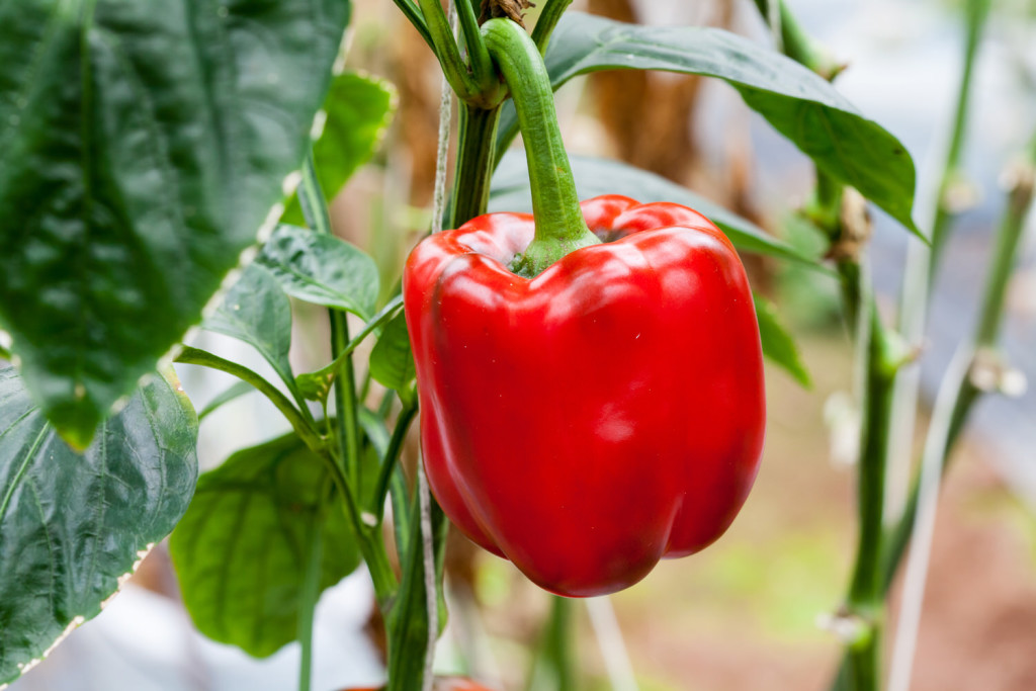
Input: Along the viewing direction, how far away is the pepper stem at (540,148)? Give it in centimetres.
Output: 29.7 centimetres
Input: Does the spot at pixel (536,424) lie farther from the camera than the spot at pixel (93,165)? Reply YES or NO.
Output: YES
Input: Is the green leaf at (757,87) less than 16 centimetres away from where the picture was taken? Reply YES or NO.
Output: NO
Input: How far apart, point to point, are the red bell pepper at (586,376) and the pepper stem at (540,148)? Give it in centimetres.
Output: 5.3 centimetres
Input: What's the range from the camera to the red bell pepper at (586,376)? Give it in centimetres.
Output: 28.9 centimetres
